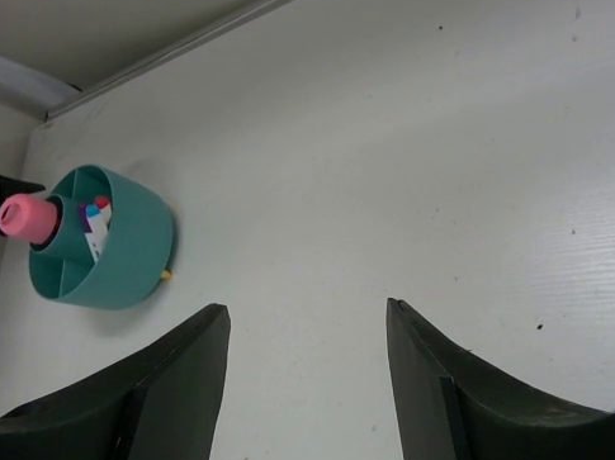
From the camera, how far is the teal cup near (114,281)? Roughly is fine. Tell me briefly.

Around 20 inches.

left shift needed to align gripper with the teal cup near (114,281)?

Yes.

